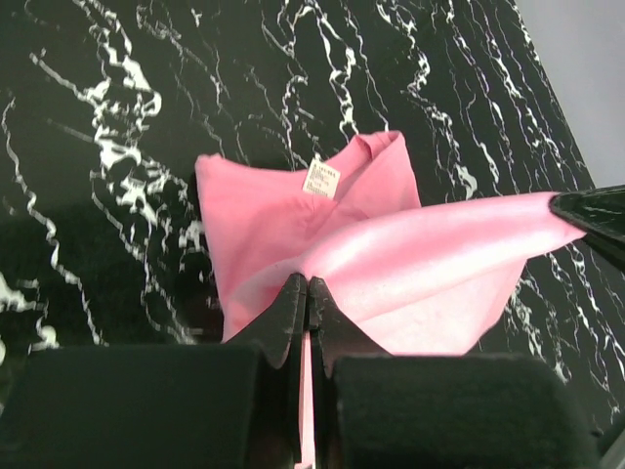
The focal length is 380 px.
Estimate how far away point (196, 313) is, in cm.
28.5
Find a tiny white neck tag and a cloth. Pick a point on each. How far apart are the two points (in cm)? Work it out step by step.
Tiny white neck tag: at (322, 178), depth ≈ 35.1 cm
Cloth: at (424, 277), depth ≈ 19.3 cm
Gap across the image ≈ 8.9 cm
Depth gap = 35.1 - 19.3 = 15.8 cm
Total distance = √(gap across the image² + depth gap²) = √(8.9² + 15.8²) = 18.1 cm
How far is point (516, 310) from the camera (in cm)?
43.6
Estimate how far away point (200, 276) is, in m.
0.292
